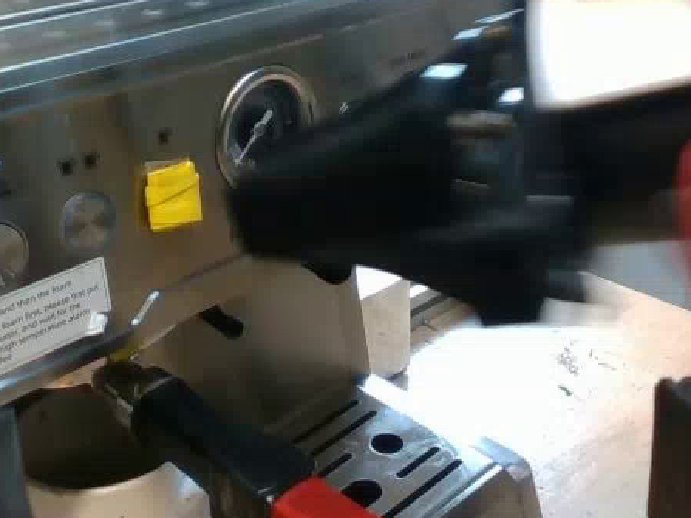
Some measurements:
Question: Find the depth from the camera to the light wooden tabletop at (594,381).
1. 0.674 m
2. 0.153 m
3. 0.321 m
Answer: 1

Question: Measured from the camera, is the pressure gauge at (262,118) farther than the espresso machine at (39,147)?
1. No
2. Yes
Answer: 2

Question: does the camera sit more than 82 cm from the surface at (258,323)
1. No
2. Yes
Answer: 1

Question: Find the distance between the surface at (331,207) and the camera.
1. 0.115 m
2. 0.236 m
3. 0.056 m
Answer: 2

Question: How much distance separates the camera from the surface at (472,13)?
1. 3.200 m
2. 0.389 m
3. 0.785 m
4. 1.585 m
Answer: 2

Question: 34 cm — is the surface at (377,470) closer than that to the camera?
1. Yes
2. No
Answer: 2

